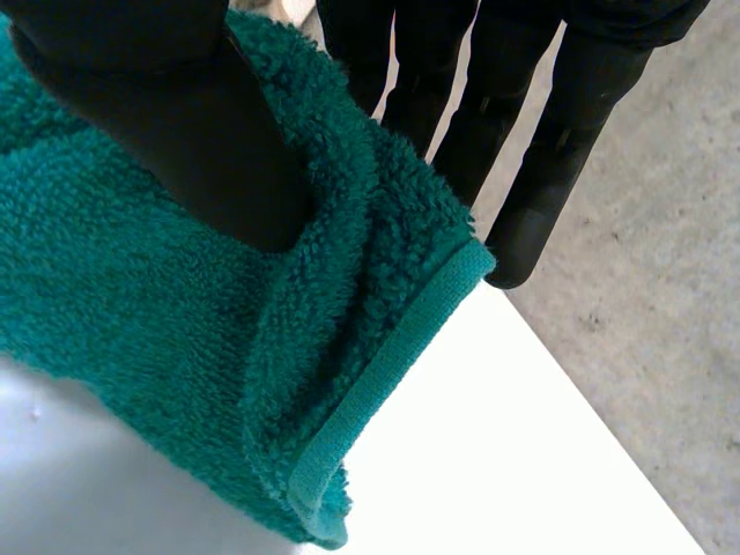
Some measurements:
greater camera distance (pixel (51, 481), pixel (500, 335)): Pixel (500, 335)
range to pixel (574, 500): 38.0 centimeters
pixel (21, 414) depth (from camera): 15.2 centimeters
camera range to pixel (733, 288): 53.6 centimeters
